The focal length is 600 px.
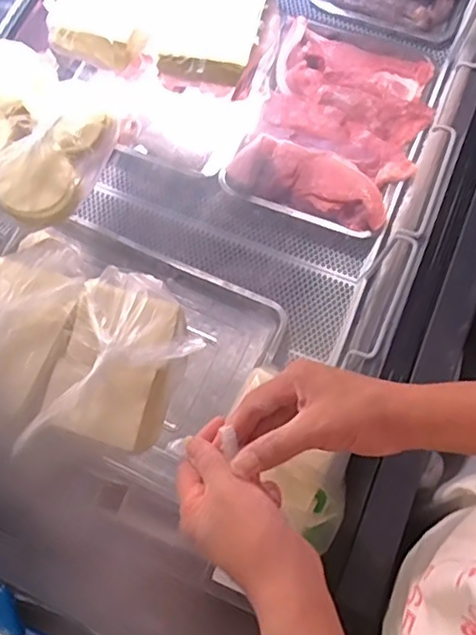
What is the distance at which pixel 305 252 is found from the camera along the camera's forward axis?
3.469ft

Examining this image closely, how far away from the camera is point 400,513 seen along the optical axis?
0.668m

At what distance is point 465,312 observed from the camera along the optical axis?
25.87 inches

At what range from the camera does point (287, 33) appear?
110.5 centimetres

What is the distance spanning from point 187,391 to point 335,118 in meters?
0.541

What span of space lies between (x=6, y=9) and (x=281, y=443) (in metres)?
0.713

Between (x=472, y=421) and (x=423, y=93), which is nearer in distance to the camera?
(x=472, y=421)

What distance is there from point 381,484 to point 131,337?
328 mm

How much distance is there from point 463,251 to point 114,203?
63.8cm

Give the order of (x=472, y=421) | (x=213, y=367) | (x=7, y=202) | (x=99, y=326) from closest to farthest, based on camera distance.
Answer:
(x=472, y=421), (x=99, y=326), (x=7, y=202), (x=213, y=367)

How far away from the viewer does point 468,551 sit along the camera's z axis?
1.366ft

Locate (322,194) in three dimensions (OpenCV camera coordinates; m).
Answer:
(0.147, -0.212, 1.033)

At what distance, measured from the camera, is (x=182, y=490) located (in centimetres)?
49.2

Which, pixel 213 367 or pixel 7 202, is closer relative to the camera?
pixel 7 202

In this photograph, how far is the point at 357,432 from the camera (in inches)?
17.95

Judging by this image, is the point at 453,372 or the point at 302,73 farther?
the point at 302,73

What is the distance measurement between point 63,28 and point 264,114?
0.434 m

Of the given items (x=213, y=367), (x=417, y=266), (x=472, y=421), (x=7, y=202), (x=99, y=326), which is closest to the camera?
(x=472, y=421)

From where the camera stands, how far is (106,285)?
64.0 cm

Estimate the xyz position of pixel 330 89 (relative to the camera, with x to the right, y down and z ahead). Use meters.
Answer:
(0.162, -0.399, 1.038)

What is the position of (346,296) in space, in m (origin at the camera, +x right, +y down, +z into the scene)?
(0.184, -0.035, 1.023)

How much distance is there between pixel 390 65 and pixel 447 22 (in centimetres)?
21.2

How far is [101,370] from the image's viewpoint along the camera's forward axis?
22.60 inches
